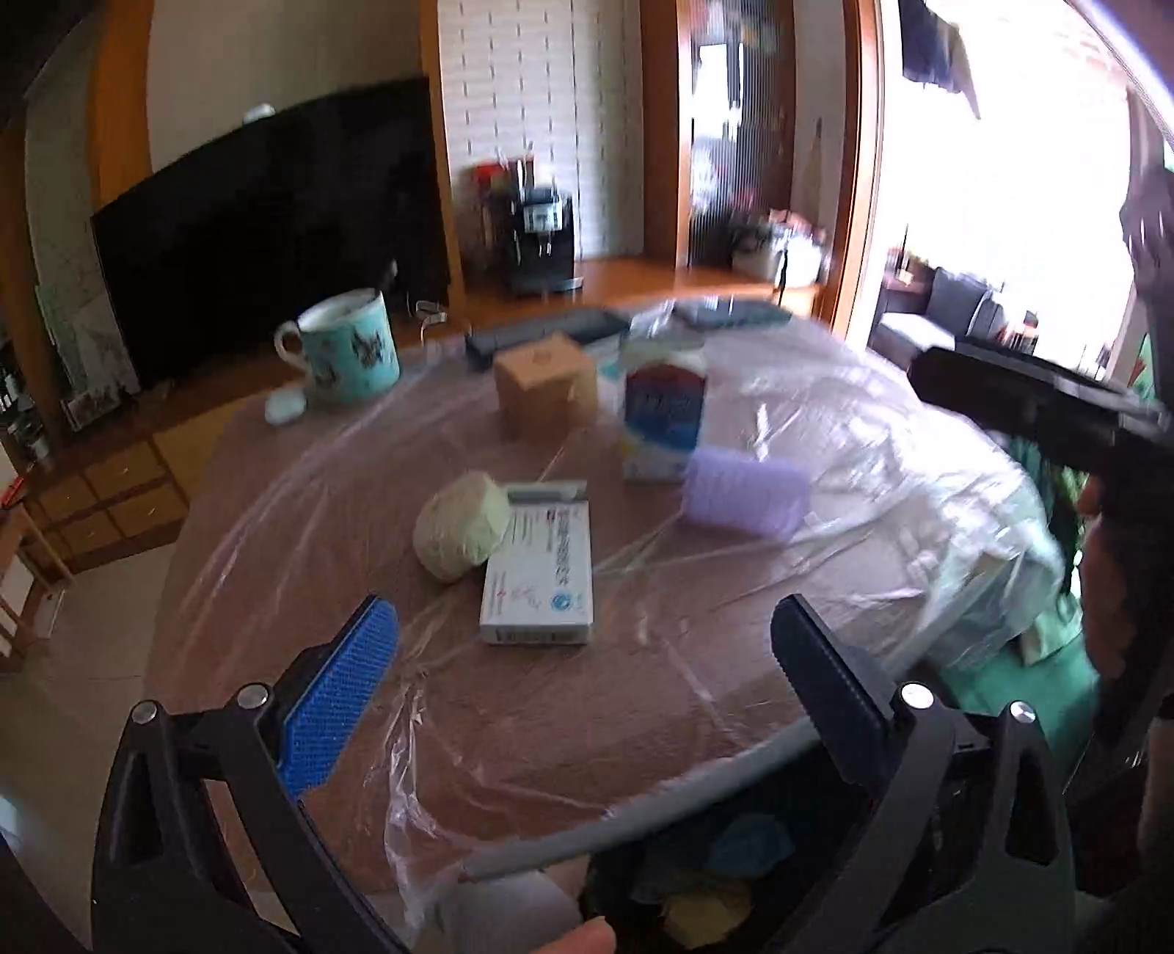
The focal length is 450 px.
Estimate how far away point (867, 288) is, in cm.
148.5
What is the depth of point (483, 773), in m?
0.146
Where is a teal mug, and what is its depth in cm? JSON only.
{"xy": [345, 357], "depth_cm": 32.6}
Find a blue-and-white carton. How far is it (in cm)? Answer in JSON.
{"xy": [661, 412], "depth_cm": 23.8}
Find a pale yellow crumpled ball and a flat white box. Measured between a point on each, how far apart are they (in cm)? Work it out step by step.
Pale yellow crumpled ball: pixel (459, 526), depth: about 20.1 cm
Flat white box: pixel (538, 572), depth: about 20.2 cm
Offset across the image: about 4.2 cm
Depth offset = 20.2 - 20.1 = 0.1 cm
Distance = sqrt(offset across the image^2 + depth offset^2) = sqrt(4.2^2 + 0.1^2) = 4.2 cm
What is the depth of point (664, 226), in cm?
157.1
